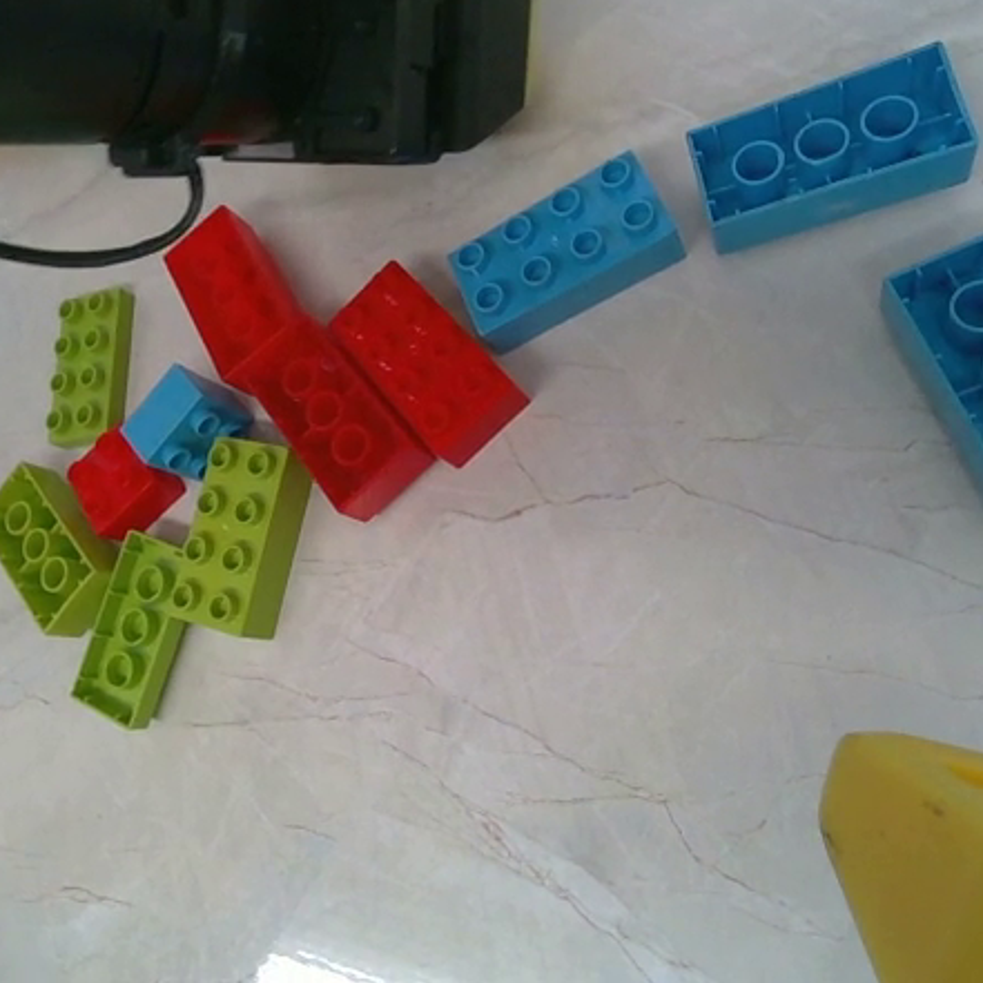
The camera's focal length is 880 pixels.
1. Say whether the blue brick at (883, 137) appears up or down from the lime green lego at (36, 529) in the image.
up
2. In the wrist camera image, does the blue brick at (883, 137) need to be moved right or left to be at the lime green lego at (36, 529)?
left
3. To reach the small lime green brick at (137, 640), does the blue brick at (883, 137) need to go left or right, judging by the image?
left
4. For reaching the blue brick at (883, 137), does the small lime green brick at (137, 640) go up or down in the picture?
up
